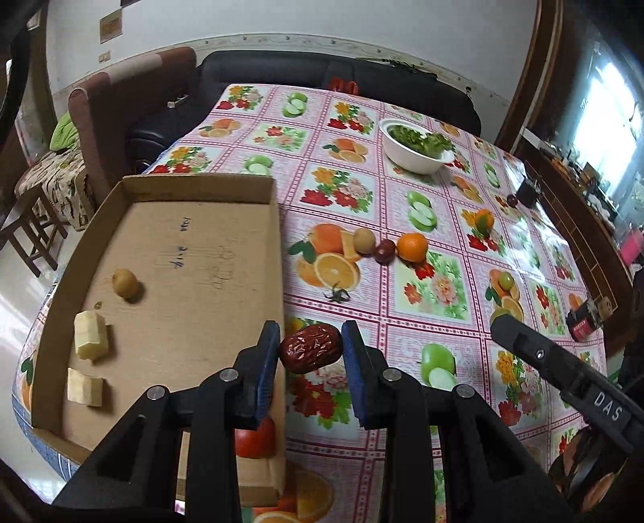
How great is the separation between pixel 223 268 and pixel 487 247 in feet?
1.178

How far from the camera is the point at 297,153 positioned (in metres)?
0.376

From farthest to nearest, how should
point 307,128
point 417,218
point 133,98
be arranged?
point 133,98 > point 307,128 > point 417,218

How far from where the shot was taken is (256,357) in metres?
0.090

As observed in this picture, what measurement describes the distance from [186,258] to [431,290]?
0.255 m

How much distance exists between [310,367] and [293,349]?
0.011 metres

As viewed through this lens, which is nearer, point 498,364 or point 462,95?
point 498,364

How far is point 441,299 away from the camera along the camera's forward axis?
0.788ft

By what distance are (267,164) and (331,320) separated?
0.251 m

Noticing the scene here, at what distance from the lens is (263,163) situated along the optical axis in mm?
345

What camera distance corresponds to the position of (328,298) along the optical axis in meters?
0.224

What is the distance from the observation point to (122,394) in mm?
132

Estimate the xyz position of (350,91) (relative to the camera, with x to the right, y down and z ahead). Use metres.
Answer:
(0.214, -0.915, 1.070)

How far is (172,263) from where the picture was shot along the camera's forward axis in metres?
0.214

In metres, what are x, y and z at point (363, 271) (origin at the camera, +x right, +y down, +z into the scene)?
(0.055, 0.008, 0.249)

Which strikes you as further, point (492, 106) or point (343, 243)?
point (492, 106)

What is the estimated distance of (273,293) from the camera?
19.2 centimetres
